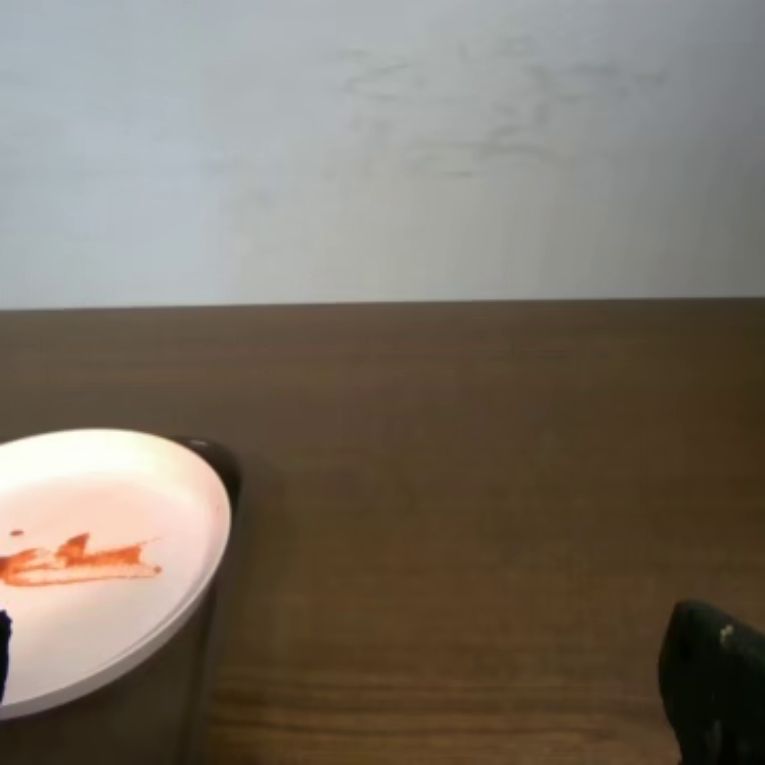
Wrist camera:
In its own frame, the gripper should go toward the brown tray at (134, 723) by 0.077m to the left and 0.163m down.
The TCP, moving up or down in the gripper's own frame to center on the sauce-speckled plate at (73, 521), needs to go 0.151m down.
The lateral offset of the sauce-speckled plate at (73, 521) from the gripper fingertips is 0.139m to the left.
